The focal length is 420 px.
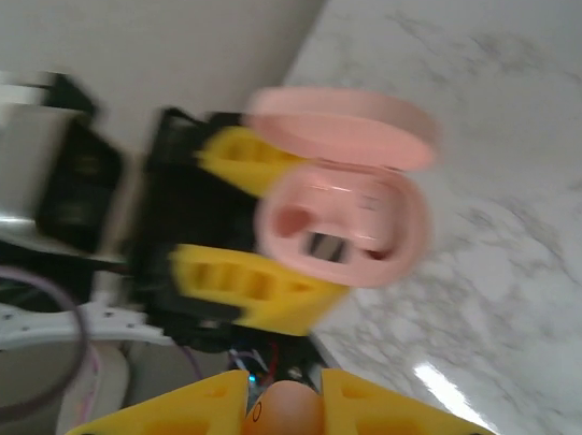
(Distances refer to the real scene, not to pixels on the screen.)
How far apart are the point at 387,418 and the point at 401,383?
14.70 inches

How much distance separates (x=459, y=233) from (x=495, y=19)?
0.739ft

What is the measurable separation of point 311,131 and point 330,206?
2.6 centimetres

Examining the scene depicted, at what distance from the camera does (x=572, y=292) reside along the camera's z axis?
1.065 ft

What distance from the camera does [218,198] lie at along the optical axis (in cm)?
20.2

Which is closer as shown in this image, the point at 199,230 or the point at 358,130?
the point at 358,130

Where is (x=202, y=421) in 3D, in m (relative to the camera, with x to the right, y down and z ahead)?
(-0.015, 0.034, 0.068)

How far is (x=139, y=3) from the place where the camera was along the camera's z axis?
580 mm

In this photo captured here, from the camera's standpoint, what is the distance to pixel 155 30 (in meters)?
0.61

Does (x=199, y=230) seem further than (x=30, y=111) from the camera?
Yes

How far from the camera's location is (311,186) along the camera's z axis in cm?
14.9

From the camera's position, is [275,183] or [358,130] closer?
[358,130]

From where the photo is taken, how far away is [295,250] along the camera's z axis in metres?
0.14

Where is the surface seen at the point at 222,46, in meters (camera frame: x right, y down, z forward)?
(-0.110, -0.272, 0.669)

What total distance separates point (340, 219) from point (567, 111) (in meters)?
0.33

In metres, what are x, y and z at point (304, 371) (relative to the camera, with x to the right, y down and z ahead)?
(0.016, 0.181, 0.492)

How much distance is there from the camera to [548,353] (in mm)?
326

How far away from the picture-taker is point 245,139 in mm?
169

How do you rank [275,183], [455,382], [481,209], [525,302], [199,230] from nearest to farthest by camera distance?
[275,183]
[199,230]
[525,302]
[455,382]
[481,209]

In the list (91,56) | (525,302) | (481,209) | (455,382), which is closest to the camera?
(525,302)

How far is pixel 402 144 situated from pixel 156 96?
2.000ft

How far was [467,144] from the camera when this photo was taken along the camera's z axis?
422mm

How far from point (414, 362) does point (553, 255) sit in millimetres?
157
